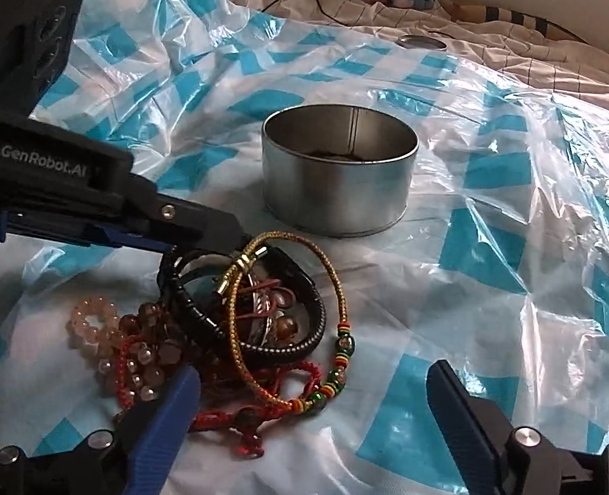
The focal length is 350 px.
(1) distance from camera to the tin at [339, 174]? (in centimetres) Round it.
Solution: about 18 centimetres
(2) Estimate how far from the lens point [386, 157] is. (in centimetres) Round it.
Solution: about 25 centimetres
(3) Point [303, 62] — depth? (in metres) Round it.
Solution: about 0.47 metres
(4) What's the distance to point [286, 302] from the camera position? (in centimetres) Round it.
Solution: about 17 centimetres
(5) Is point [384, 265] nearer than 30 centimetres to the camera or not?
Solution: yes
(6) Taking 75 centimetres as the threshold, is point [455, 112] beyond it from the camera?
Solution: no
